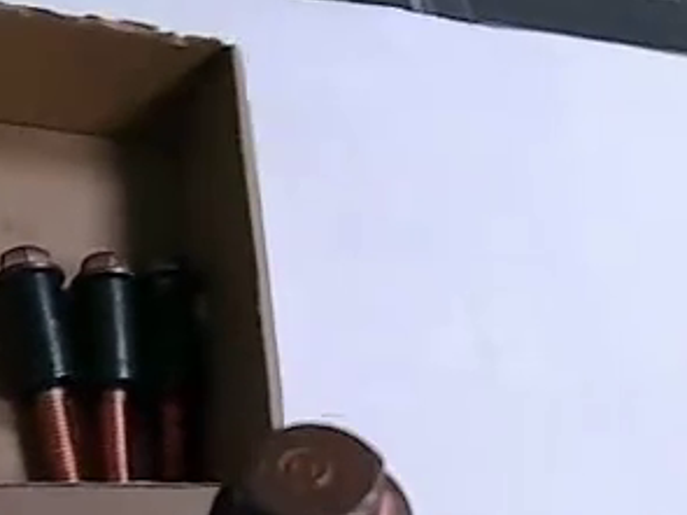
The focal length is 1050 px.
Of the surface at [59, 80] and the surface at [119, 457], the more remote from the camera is the surface at [59, 80].
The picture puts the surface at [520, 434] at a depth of 378 millimeters.
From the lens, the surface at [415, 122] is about 459 millimeters away.
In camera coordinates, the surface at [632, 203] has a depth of 478 millimeters.
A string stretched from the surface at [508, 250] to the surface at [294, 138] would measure 98 millimeters.
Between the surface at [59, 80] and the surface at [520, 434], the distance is 200 millimeters.
